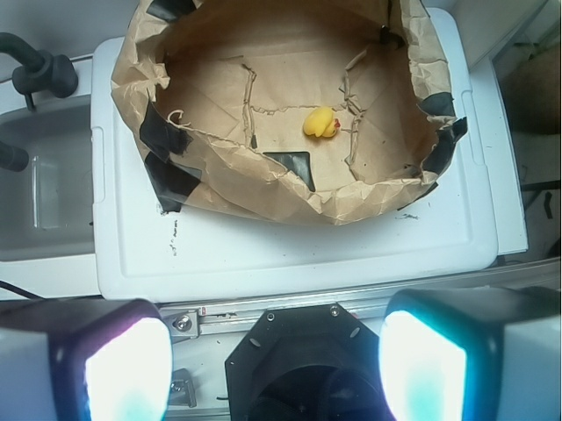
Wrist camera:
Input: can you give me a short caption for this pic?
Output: little yellow duck in a taped paper bag
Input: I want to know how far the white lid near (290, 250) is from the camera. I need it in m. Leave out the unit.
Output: 0.283
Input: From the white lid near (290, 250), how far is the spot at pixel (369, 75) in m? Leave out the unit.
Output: 0.198
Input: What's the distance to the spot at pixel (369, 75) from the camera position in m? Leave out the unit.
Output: 0.294
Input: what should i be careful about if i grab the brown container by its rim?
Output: don't tear the crumpled edge
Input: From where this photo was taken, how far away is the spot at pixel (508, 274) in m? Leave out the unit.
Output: 0.273
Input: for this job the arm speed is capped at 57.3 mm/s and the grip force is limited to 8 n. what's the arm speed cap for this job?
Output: the arm speed is capped at 57.3 mm/s.
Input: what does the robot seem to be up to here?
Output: reaching for a toy duck
